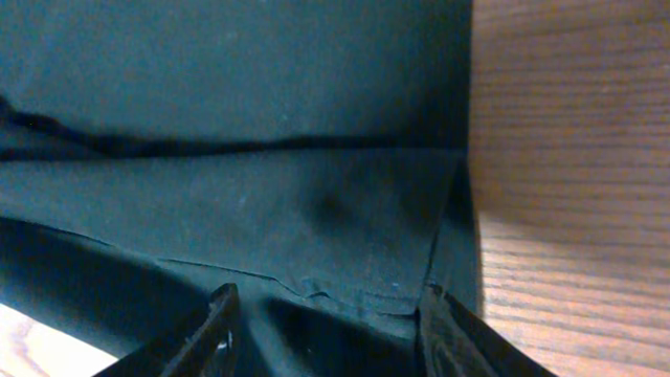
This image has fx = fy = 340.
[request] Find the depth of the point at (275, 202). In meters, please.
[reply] around 0.138 meters
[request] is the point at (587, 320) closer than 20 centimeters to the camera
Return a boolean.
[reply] true
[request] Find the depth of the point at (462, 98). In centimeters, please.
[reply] around 12.2 centimeters
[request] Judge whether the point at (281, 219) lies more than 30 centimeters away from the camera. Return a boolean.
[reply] false
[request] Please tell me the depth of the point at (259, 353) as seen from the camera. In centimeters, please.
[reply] around 15.2 centimeters
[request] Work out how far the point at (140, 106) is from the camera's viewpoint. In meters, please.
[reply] around 0.172 meters
